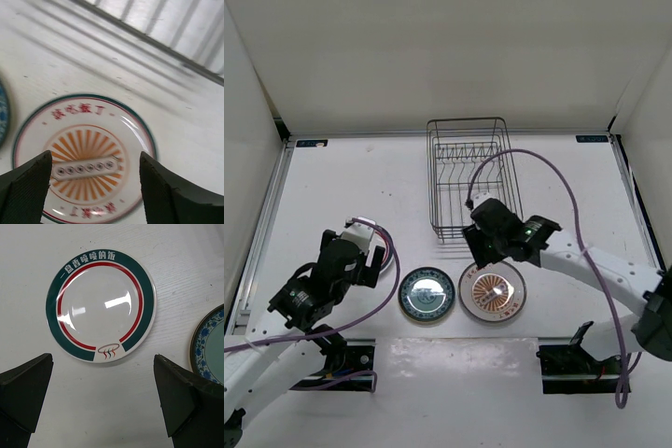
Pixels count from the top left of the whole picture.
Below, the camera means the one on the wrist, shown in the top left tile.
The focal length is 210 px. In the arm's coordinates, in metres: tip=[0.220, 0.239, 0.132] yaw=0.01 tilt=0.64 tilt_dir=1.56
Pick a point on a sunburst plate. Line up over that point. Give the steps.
Sunburst plate: at (84, 127)
Spot straight below the gripper: (97, 123)
Gap right in the picture: about -0.016 m
Gap up in the picture: about -0.006 m
Picture right, in the arm's axes = (cos(yaw), sin(yaw)) = (cos(0.01), sin(0.01)) = (1.000, 0.010)
Picture up, in the arm's axes = (-sin(yaw), cos(yaw)) = (-0.010, 1.000)
Move = gap right * picture right + gap up * picture up = -0.016 * (1.000, 0.010) + (-0.006) * (-0.010, 1.000) = (-0.016, -0.006) m
Goal = tip + move = (0.220, 0.239) + (-0.016, -0.006) = (0.204, 0.233) m
Length of the move = sqrt((-0.016)^2 + (-0.006)^2) = 0.017 m
Lined up before the move (within 0.02 m)? 0.017 < 0.02, so yes
